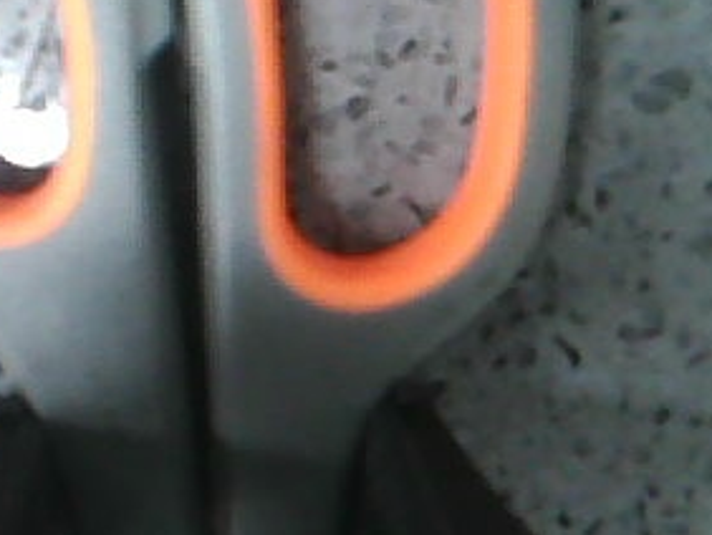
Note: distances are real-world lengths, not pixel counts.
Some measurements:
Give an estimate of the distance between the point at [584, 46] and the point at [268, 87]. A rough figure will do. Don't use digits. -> one inch
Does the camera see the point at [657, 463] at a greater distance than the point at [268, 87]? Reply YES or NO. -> YES
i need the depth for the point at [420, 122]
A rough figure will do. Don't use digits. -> four inches
